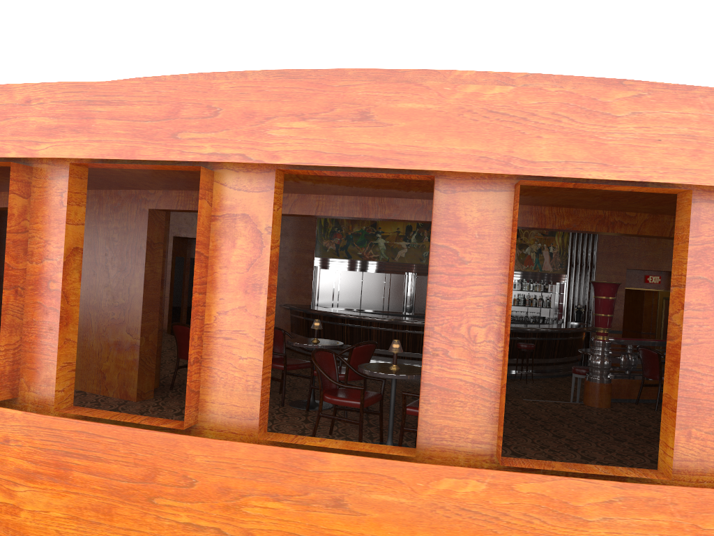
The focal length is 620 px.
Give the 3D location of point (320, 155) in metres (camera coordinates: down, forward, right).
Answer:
(-0.62, 3.18, -0.19)

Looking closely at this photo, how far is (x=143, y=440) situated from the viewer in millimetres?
3366

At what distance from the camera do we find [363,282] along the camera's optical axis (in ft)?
50.5

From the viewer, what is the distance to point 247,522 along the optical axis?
10.6ft

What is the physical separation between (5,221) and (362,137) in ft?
40.5

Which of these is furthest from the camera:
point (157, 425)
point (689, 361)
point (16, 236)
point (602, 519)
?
point (16, 236)

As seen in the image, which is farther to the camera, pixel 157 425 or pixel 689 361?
pixel 157 425

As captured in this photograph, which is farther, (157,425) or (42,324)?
(42,324)

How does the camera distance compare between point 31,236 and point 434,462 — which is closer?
point 434,462

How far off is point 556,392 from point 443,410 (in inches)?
339

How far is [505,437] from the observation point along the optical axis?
6102 millimetres

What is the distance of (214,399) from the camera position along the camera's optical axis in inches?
138

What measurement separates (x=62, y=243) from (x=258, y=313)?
135 cm

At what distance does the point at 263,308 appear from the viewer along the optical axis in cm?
345

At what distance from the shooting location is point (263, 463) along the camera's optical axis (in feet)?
10.6

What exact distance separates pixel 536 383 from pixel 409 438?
6917mm

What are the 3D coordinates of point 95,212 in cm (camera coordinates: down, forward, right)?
(-71, 688, -290)

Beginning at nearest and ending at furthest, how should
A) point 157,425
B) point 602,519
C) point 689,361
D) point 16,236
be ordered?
1. point 602,519
2. point 689,361
3. point 157,425
4. point 16,236

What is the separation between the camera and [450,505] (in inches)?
121

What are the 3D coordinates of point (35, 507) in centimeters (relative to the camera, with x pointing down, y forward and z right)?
(132, 353, -184)

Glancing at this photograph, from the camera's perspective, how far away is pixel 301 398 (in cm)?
728

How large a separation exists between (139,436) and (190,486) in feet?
1.30

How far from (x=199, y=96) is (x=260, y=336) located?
134 centimetres
